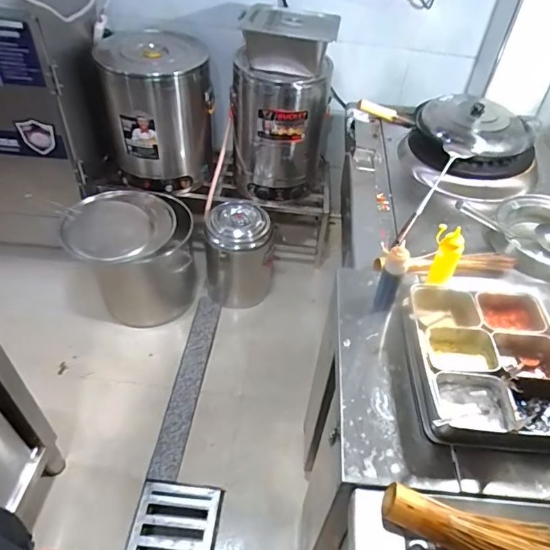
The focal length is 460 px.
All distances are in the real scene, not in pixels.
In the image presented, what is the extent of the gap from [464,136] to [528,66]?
45.3 centimetres

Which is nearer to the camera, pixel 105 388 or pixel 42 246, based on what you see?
pixel 105 388

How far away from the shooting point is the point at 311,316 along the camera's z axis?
1811 mm

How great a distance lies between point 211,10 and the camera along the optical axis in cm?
162.5

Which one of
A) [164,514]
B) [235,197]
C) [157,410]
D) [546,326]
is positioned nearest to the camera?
[546,326]

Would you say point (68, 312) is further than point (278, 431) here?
Yes

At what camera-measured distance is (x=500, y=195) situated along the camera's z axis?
1.317 metres

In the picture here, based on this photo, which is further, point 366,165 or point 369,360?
point 366,165

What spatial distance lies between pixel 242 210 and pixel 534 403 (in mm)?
1197

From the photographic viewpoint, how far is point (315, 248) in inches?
80.56

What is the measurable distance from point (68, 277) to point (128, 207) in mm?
347

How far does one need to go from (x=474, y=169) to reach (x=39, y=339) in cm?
157.0

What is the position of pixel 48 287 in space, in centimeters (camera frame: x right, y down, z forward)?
(-84.4, 4.4, 175.6)

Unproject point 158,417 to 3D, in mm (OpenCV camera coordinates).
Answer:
(-395, 485, 1598)

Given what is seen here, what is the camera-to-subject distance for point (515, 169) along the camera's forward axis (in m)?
1.345

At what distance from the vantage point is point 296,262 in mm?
2085

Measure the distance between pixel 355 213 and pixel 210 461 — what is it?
907 millimetres

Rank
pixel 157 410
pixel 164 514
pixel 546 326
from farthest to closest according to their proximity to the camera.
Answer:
pixel 157 410 → pixel 164 514 → pixel 546 326

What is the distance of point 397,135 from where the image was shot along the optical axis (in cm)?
157.7

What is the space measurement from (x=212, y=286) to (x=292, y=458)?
736mm

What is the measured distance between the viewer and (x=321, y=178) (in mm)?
2090

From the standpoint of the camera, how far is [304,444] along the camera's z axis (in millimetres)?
1468

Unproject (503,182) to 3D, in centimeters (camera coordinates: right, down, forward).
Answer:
(67.5, -27.4, 133.2)
